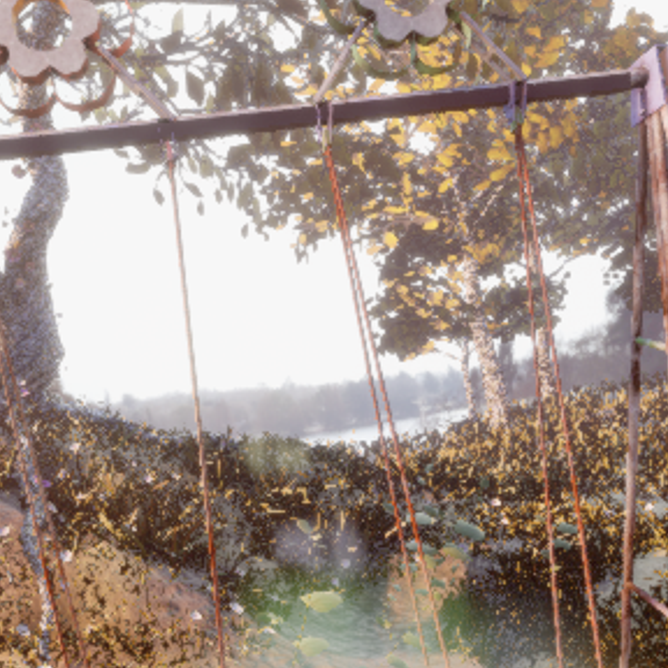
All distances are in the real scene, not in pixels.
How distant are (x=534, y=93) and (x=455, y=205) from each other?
38357mm

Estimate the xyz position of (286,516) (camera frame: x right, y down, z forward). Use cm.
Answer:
(-106, 404, 1574)

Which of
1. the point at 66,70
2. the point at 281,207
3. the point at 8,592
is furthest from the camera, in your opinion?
the point at 281,207

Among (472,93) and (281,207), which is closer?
(472,93)

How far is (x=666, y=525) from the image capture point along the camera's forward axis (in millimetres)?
15889

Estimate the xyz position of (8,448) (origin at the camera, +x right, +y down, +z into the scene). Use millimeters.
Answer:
(-7131, 2556, 15660)

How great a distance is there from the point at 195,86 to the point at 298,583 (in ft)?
66.3

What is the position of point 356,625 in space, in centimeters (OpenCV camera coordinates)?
(42, 566, 1355)

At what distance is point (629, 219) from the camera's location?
156 feet

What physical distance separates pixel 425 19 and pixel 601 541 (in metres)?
12.1

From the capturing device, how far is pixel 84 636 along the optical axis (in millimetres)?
10762

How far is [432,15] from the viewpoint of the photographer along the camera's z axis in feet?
19.1

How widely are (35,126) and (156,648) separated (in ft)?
52.0

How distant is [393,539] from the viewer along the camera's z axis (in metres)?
16.9

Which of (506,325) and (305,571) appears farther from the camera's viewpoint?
(506,325)

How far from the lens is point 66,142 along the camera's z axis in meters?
5.31

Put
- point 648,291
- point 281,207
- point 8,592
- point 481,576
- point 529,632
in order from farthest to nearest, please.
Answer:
point 281,207 → point 648,291 → point 481,576 → point 529,632 → point 8,592

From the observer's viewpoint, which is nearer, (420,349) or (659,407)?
(659,407)

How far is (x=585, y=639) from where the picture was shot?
37.2 feet

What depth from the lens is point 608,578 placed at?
14065mm

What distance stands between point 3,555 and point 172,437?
713 centimetres

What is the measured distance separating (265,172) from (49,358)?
908 inches

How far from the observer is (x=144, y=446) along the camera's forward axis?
1848cm
